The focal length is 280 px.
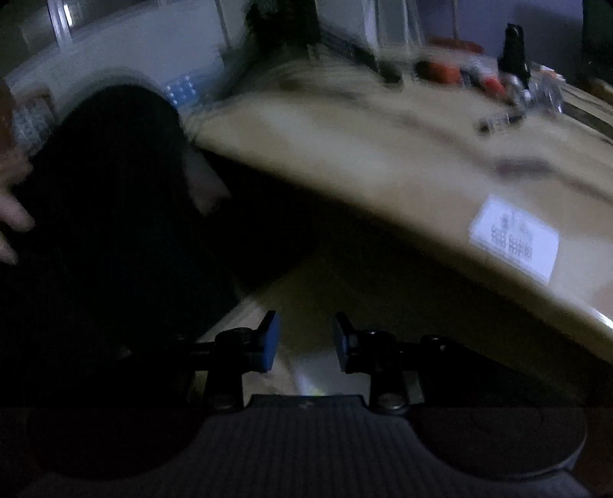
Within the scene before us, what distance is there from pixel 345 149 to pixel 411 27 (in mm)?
1334

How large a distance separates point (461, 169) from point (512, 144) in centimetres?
7.5

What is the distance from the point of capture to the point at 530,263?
0.101 meters

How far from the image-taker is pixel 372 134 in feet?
0.660

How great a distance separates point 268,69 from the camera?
0.898 feet

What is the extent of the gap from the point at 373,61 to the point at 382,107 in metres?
0.051

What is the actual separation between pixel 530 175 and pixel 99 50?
8.261 feet

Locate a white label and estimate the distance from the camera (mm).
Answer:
(513, 238), 112 mm

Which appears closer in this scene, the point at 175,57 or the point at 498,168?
the point at 498,168

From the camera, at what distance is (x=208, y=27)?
1.797 m

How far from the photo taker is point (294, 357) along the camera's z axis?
36.0cm

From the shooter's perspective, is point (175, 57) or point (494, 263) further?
point (175, 57)

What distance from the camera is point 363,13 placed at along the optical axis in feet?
3.183

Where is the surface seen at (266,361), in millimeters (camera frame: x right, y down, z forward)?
(-14, 38, 93)

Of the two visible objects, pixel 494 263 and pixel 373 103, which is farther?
pixel 373 103

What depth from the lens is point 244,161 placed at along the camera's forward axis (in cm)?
21.1

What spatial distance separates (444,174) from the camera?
154 mm

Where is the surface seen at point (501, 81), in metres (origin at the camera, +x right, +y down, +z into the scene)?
(0.231, -0.201, 0.237)

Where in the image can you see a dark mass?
(107, 192)
